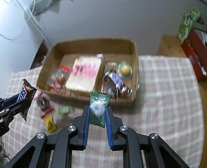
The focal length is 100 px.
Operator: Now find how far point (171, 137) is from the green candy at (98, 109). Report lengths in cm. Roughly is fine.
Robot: 22cm.
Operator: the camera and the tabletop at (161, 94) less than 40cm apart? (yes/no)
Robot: Yes.
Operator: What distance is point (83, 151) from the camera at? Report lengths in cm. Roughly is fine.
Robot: 21cm.
